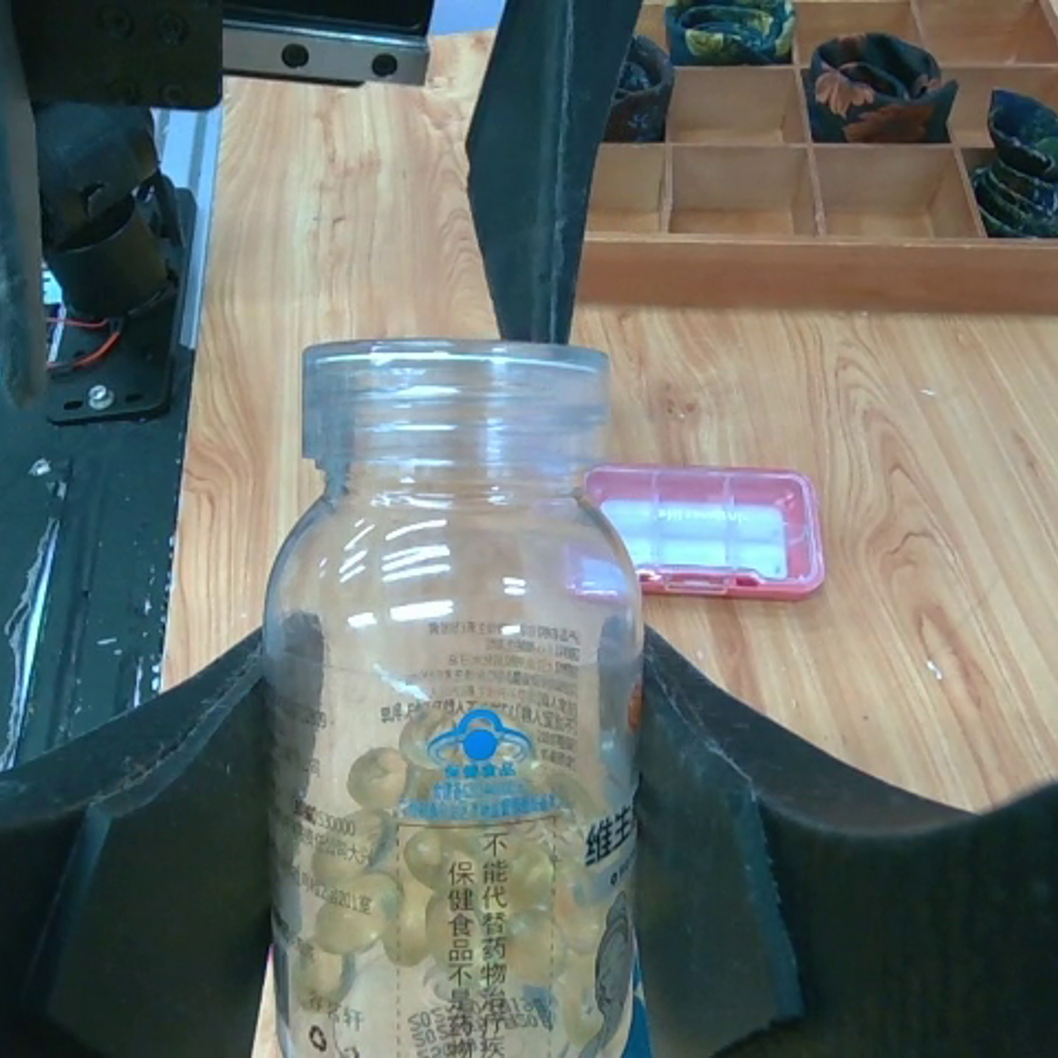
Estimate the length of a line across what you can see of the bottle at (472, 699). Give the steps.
True size ≈ 4.5 cm
Edges: (272, 699), (640, 699)
Size in the image = 640 - 272 = 368 px
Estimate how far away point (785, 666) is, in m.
0.39
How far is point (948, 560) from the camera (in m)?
0.41
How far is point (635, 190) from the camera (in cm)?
53.5
